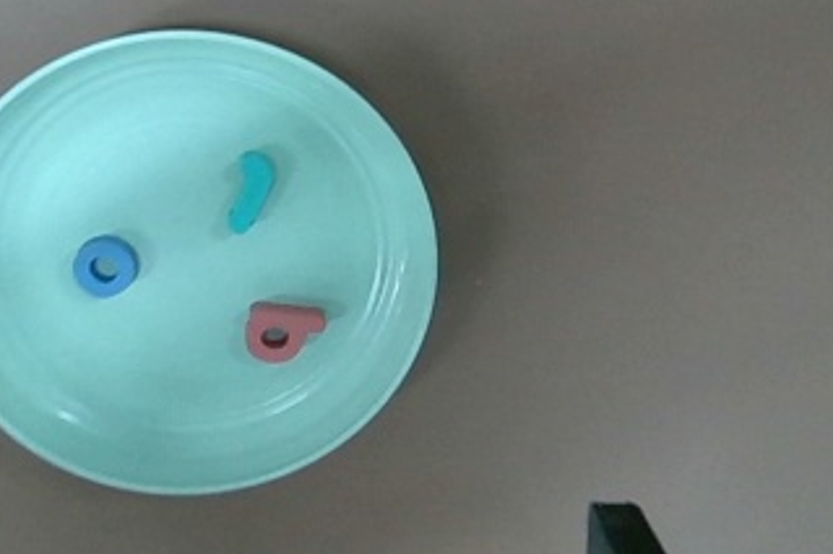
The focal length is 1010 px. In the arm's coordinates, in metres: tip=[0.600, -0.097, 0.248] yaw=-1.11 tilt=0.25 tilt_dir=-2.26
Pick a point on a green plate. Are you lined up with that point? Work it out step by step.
Green plate: pixel (136, 391)
Where the gripper would land: (263, 110)
Offset right in the picture ≈ -0.060 m
Offset up in the picture ≈ -0.118 m
Picture right, in the arm's axes = (cos(yaw), sin(yaw)) = (cos(-1.11), sin(-1.11)) = (0.445, -0.896)
Picture up, in the arm's axes = (-sin(yaw), cos(yaw)) = (0.896, 0.445)
Move = offset right × picture right + offset up × picture up = -0.060 × (0.445, -0.896) + (-0.118) × (0.896, 0.445) = (-0.132, 0.001) m
Goal = tip + move = (0.600, -0.097) + (-0.132, 0.001) = (0.468, -0.096) m
Distance to move = √((-0.132)² + 0.001²) = 0.132 m
Lined up (within 0.02 m)? 0.132 ≥ 0.02, so no
